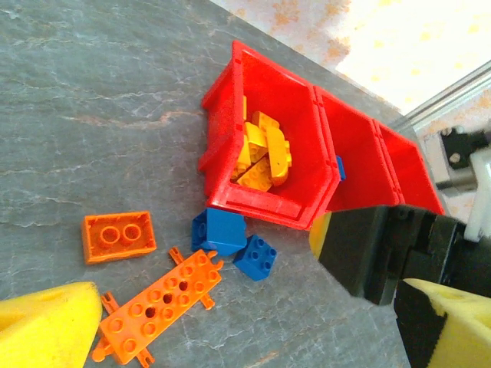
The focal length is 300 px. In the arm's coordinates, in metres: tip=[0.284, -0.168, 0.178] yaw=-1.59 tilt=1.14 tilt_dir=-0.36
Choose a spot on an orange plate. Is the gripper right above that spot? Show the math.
Orange plate: pixel (161, 303)
Spot straight below the gripper: (115, 338)
Offset right in the picture ≈ 0.029 m
Offset up in the picture ≈ 0.026 m
Picture right, in the arm's axes = (cos(yaw), sin(yaw)) = (cos(-1.59), sin(-1.59)) = (-0.019, -1.000)
Picture up, in the arm's axes = (-sin(yaw), cos(yaw)) = (1.000, -0.019)
Move = offset right * picture right + offset up * picture up = 0.029 * (-0.019, -1.000) + 0.026 * (1.000, -0.019) = (0.025, -0.029) m
New position = tip + move = (0.284, -0.168) + (0.025, -0.029) = (0.309, -0.197) m
Distance to move = sqrt(0.025^2 + (-0.029)^2) = 0.038 m
Lined up (within 0.02 m)? 0.038 >= 0.02, so no
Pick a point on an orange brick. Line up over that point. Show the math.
Orange brick: pixel (119, 236)
Spot straight below the gripper: (115, 338)
Offset right in the picture ≈ -0.012 m
Offset up in the picture ≈ 0.068 m
Picture right, in the arm's axes = (cos(yaw), sin(yaw)) = (cos(-1.59), sin(-1.59)) = (-0.019, -1.000)
Picture up, in the arm's axes = (-sin(yaw), cos(yaw)) = (1.000, -0.019)
Move = offset right * picture right + offset up * picture up = -0.012 * (-0.019, -1.000) + 0.068 * (1.000, -0.019) = (0.068, 0.011) m
New position = tip + move = (0.284, -0.168) + (0.068, 0.011) = (0.352, -0.157) m
Distance to move = sqrt(0.068^2 + 0.011^2) = 0.069 m
Lined up already (within 0.02 m)? 0.069 >= 0.02, so no
